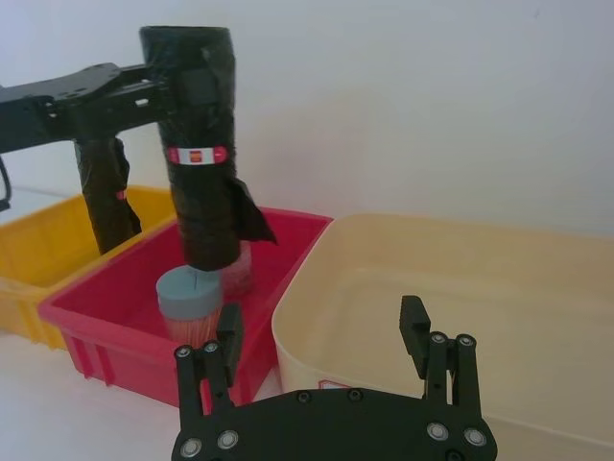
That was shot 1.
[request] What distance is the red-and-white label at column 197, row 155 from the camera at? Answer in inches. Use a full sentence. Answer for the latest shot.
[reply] The depth at the red-and-white label at column 197, row 155 is 9.3 inches.
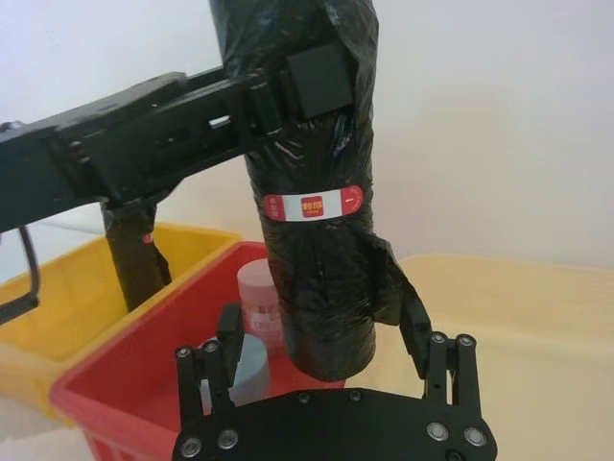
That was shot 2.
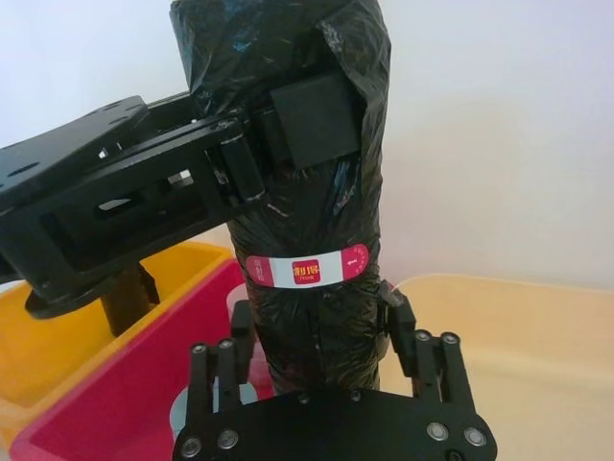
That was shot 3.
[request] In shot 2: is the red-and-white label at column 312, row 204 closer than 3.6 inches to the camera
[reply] No
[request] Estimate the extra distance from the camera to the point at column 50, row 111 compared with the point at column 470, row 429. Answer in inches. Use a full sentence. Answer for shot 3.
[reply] Seen from the camera, the point at column 50, row 111 lies further off than the point at column 470, row 429 by about 17.2 inches.
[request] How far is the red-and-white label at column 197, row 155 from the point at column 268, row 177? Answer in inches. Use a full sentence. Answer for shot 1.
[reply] The vector from the red-and-white label at column 197, row 155 to the point at column 268, row 177 has a length of 11.9 inches.
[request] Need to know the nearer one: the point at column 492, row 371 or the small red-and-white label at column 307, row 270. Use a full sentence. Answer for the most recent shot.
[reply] From the camera's viewpoint, the closer of the point at column 492, row 371 and the small red-and-white label at column 307, row 270 is the small red-and-white label at column 307, row 270.
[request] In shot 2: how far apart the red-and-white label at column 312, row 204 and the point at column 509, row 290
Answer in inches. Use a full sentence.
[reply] Going straight from the red-and-white label at column 312, row 204 to the point at column 509, row 290 covers 11.8 inches.
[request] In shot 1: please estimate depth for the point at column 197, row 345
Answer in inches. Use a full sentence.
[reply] The camera's distance to the point at column 197, row 345 comes out to 11.7 inches.
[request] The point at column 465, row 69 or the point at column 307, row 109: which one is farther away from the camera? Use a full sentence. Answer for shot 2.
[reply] Measured from the camera, the farther of the point at column 465, row 69 and the point at column 307, row 109 is the point at column 465, row 69.
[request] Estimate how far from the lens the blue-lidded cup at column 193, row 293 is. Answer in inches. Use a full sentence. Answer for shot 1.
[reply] Along the camera's viewing axis, the blue-lidded cup at column 193, row 293 is 11.1 inches out.
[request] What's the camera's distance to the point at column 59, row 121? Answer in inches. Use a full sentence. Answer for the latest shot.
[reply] From where the picture was taken, the point at column 59, row 121 is about 21.1 inches away.
